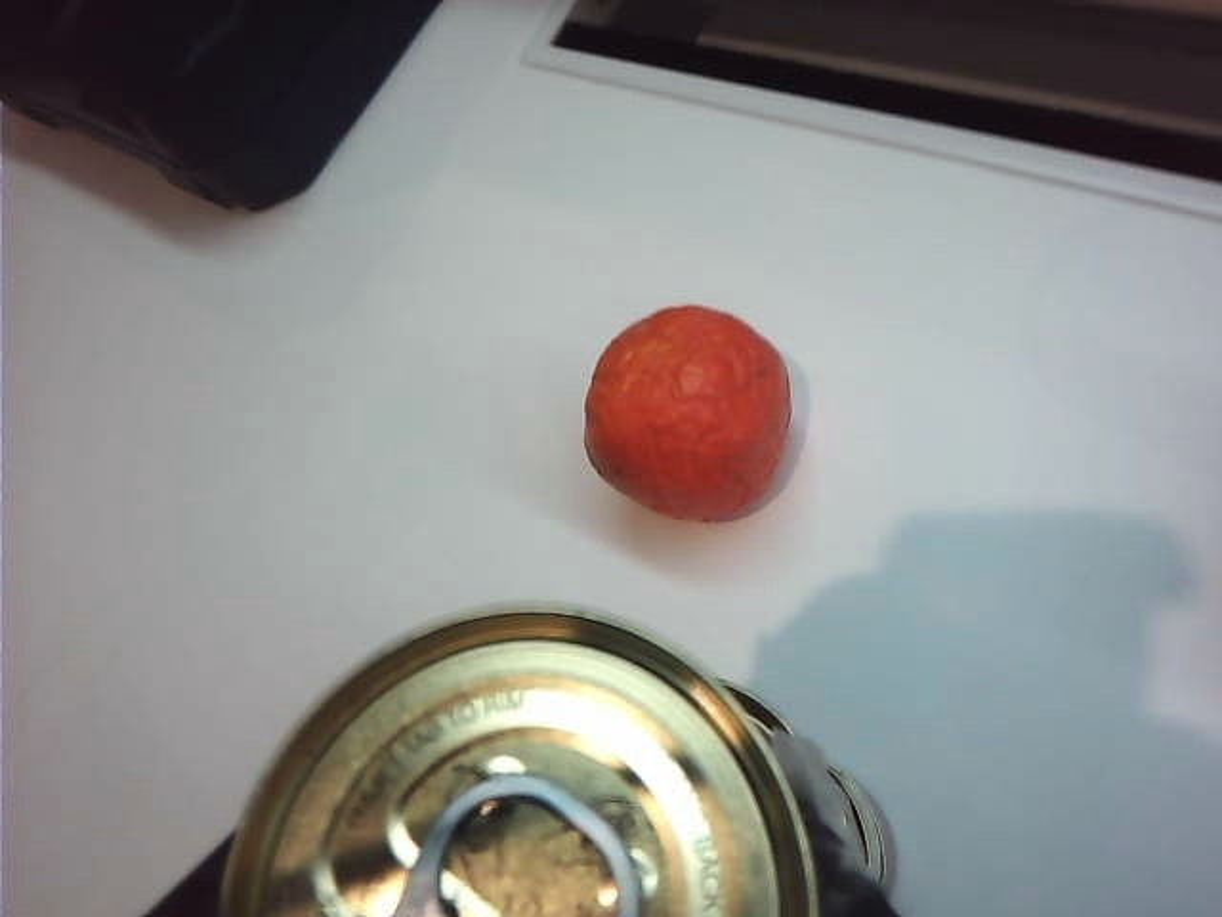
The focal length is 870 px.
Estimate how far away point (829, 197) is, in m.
0.362
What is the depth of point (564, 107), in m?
0.443
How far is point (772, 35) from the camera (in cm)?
40.8
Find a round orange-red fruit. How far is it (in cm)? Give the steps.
Position in the image: (690, 390)
Edges: (656, 509), (722, 311)
Span in the image = sqrt((722 - 656)^2 + (509 - 311)^2) = 209 px
Physical span ≈ 7.0 cm
Depth = focal length * physical span / span in the image = 870 * 7.0 / 209 = 29.1 cm
